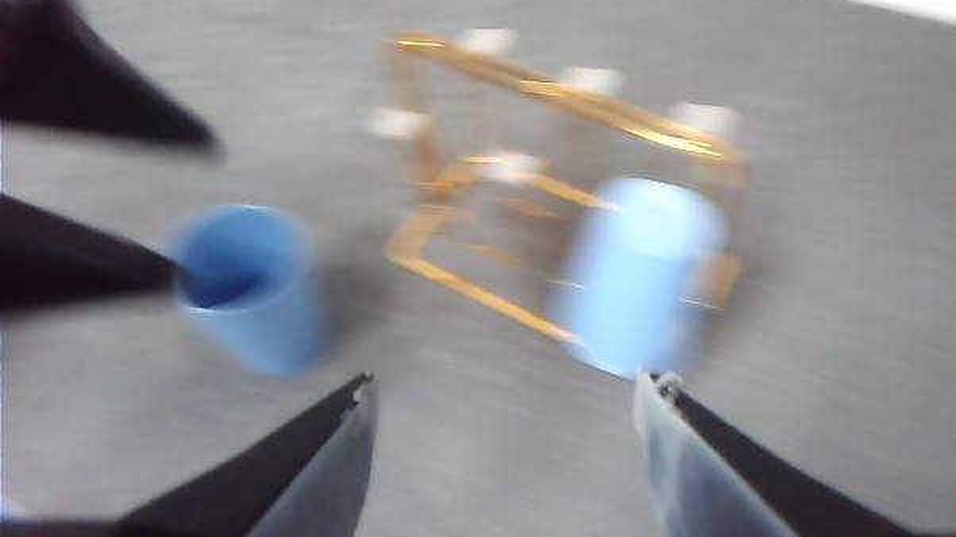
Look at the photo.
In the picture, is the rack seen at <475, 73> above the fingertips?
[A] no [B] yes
B
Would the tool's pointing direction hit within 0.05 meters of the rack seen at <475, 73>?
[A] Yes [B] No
A
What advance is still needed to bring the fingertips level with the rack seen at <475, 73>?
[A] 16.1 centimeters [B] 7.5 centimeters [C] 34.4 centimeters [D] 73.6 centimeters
C
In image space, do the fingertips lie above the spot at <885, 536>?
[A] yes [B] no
A
